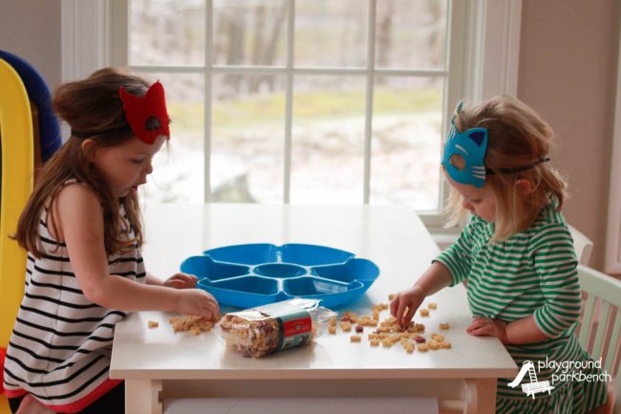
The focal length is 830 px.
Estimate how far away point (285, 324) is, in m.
1.353
